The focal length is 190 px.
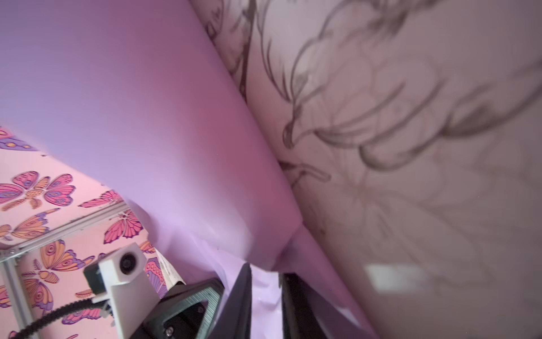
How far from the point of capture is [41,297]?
65.6cm

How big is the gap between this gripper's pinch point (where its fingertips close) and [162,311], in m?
0.163

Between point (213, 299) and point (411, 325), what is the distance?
0.599 feet

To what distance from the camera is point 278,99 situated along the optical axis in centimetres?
6.4

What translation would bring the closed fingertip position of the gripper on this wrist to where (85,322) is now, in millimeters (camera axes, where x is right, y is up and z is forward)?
(-643, -476, 583)

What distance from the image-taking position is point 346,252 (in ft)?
0.215

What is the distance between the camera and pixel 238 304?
0.068 m

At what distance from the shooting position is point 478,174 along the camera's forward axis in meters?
0.036

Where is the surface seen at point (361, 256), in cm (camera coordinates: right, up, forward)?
(3.1, -2.8, 6.1)

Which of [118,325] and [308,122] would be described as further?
[118,325]

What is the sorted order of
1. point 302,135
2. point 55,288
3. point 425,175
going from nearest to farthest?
point 425,175 → point 302,135 → point 55,288

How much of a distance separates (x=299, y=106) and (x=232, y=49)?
3.6 cm

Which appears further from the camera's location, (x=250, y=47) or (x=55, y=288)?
(x=55, y=288)

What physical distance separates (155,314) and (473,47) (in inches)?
10.51

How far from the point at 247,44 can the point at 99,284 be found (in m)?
0.263

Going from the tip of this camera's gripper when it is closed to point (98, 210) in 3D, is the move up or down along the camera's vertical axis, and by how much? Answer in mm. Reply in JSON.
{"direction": "down", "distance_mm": 131}

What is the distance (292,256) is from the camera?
0.268 feet

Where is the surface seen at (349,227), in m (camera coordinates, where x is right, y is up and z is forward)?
(0.027, -0.019, 0.061)

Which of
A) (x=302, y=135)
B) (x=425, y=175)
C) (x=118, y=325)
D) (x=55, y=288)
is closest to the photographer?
(x=425, y=175)

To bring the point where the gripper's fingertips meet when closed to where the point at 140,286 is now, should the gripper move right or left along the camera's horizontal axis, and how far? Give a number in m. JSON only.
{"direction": "left", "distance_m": 0.141}

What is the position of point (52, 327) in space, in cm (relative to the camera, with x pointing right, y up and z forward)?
(-72.1, -51.4, 64.2)

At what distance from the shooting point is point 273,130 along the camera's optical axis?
7.1 cm

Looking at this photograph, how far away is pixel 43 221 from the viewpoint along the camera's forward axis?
2.123 ft

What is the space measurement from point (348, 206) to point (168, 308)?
8.47 inches

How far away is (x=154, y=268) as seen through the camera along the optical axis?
825mm

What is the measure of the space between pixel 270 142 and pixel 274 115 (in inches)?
0.42

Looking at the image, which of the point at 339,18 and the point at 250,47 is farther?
the point at 250,47
